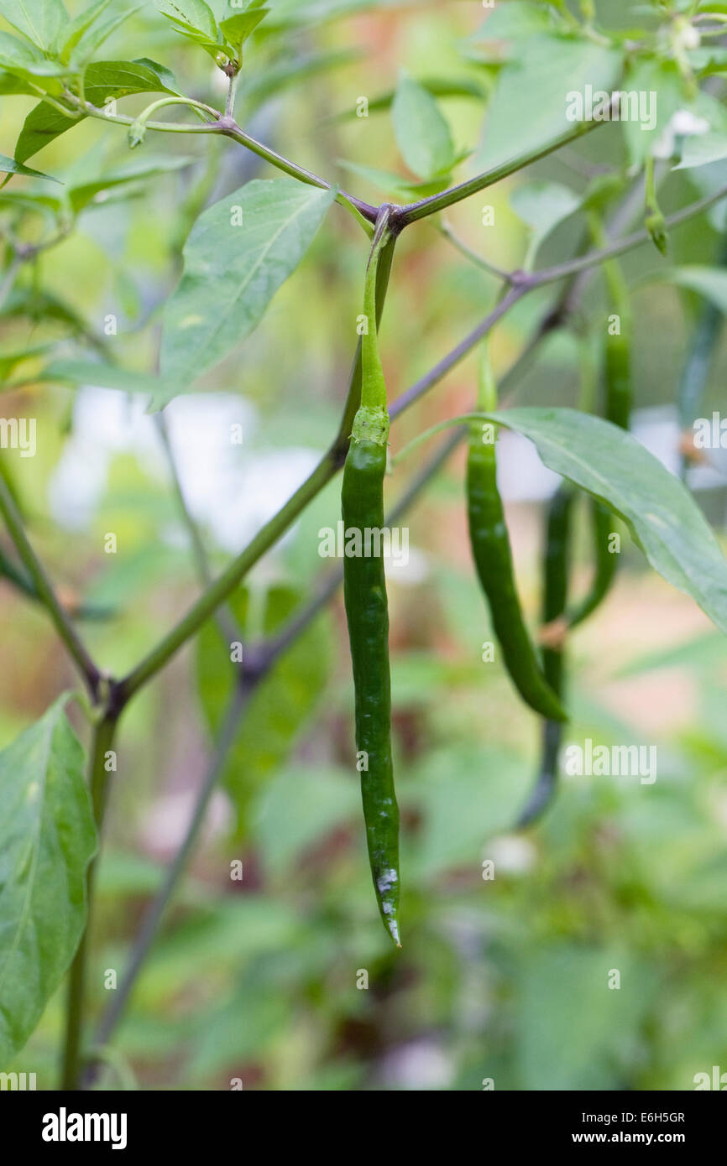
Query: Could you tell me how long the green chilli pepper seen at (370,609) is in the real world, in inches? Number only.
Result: 5.0
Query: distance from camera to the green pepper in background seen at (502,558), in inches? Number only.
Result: 12.7
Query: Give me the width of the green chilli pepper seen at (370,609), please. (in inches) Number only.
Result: 0.3
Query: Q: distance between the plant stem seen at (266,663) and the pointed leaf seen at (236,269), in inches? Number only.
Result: 6.0
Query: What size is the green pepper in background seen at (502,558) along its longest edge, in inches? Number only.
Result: 3.0
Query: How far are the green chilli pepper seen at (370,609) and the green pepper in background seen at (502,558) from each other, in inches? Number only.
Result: 2.2
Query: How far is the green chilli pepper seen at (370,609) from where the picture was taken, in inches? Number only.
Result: 10.9
